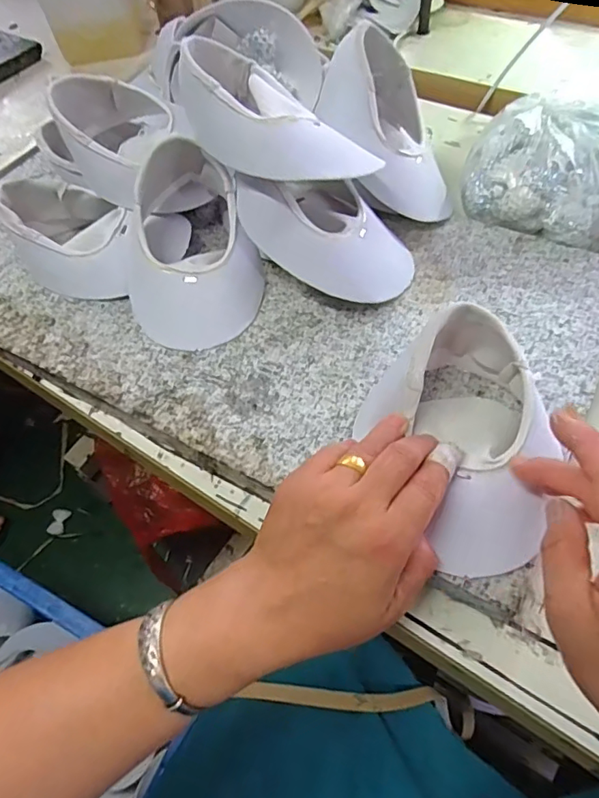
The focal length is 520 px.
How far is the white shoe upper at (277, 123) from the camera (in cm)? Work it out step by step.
Opposite edges: (183, 38), (363, 176)
Physical size ≈ 15.6 cm
Size in the image = √((363 − 183)² + (176 − 38)²) = 227 px
Depth = focal length × physical size / size in the image = 520 × 15.6 / 227 = 35.7 cm
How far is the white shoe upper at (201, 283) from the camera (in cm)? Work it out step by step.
Opposite edges: (185, 137), (185, 351)
Physical size ≈ 16.6 cm
Size in the image = 351 − 137 = 214 px
Depth = focal length × physical size / size in the image = 520 × 16.6 / 214 = 40.3 cm
